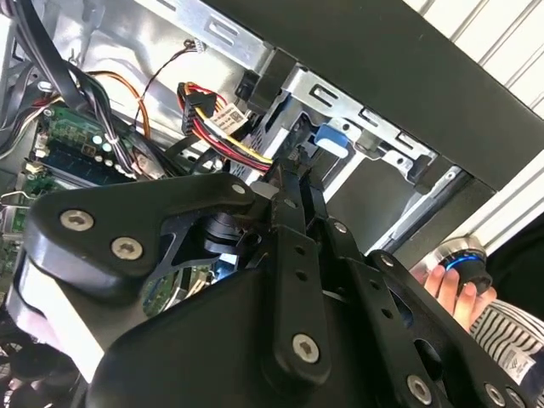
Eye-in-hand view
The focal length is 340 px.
How far back from the lens is the computer case at pixel (x=382, y=51), in inches? No need to be exact. Just the number.
=> 5
The round button at pixel (x=463, y=256) and the striped sleeve at pixel (x=501, y=336): which one is nearer to the camera?
=> round button
What depth does the camera see the disk at pixel (x=331, y=140) at, in inches? No need to be exact. Just the number.
=> 6
Give me the direct distance from the disk at pixel (x=331, y=140) to the round button at pixel (x=463, y=256). I need it in inches. No need to be exact. Just the number.
=> 14
Give me the direct distance from the striped sleeve at pixel (x=501, y=336) to the computer case at pixel (x=382, y=51). I need it in inches. No need to be exact. Just the number.
=> 31
